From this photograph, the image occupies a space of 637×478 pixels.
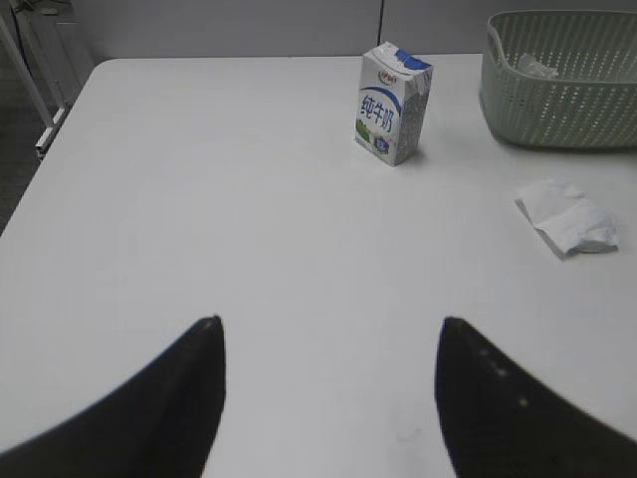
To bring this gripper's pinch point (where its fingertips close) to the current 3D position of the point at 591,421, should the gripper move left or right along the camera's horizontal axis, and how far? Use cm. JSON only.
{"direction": "right", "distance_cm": 3.9}

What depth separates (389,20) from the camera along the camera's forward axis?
64.9cm

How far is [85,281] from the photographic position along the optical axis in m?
0.424

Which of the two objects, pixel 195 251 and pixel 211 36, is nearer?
pixel 195 251

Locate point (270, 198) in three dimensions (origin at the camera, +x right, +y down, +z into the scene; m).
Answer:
(-0.052, -0.026, 0.494)

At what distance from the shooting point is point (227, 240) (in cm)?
45.6

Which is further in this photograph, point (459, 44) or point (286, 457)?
point (459, 44)

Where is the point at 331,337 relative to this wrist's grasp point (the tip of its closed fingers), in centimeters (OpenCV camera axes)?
(0.6, 5.7, 26.8)

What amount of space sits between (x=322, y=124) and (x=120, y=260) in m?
0.273

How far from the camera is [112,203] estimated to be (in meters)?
0.488

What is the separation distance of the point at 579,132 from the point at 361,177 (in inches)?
9.07

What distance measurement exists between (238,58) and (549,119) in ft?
1.344

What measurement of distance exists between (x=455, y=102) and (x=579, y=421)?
580 millimetres

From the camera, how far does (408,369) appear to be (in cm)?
37.0

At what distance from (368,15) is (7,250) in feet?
1.629

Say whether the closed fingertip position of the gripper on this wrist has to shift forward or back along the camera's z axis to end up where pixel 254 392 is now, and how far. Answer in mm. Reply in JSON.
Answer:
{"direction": "forward", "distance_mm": 238}

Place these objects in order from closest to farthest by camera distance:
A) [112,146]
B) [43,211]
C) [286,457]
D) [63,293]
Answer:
[286,457]
[63,293]
[43,211]
[112,146]

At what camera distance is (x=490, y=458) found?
8.6 cm

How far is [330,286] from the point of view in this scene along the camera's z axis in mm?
421

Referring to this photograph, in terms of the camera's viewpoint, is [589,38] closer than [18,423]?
No

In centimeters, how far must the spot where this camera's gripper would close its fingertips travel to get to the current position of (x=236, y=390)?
26.3

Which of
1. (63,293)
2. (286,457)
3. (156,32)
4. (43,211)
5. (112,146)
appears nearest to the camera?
(286,457)

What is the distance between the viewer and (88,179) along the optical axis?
20.14 inches

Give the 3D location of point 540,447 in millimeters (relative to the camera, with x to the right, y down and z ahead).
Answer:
(30, 31, 68)

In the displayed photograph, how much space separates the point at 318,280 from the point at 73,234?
0.235 m

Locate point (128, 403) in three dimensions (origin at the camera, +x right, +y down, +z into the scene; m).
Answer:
(-0.031, 0.029, 0.080)

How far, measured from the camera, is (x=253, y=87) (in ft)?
2.074
